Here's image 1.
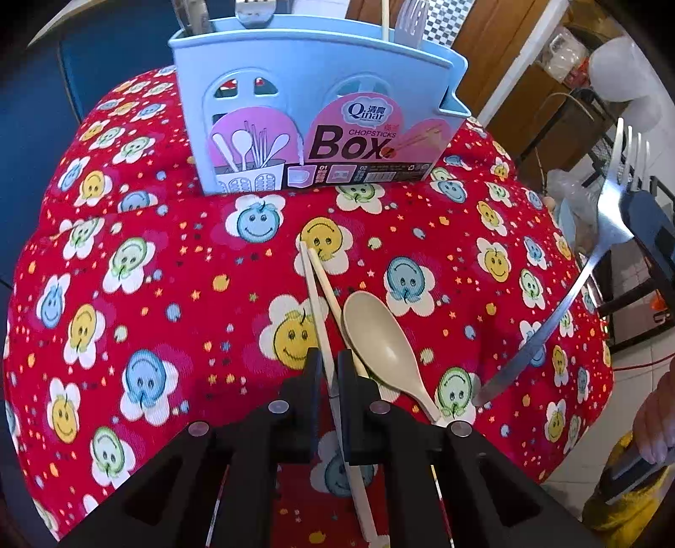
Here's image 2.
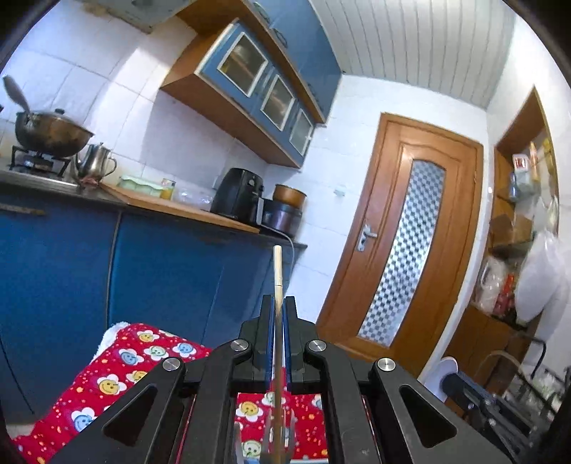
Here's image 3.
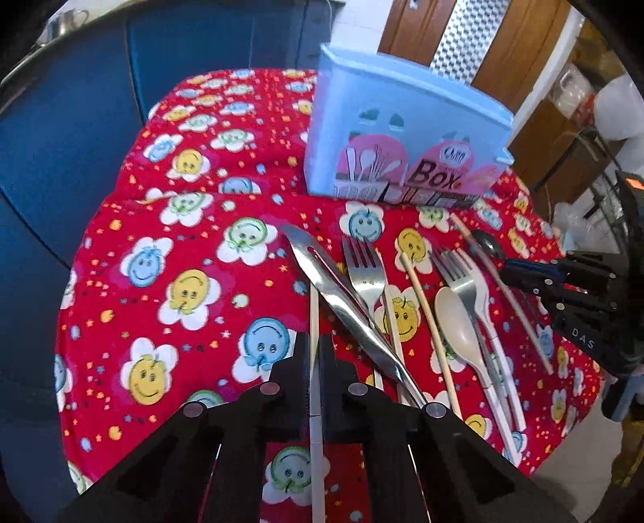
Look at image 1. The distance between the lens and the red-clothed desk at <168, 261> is 12.8 cm.
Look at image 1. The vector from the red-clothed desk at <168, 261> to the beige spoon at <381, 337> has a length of 12.5 cm.
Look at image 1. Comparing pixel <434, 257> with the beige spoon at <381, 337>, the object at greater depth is pixel <434, 257>.
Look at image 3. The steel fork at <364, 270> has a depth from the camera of 15.3 cm.
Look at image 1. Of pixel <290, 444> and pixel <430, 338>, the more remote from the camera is pixel <430, 338>.
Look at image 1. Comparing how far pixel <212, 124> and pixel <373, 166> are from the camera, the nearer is pixel <212, 124>.
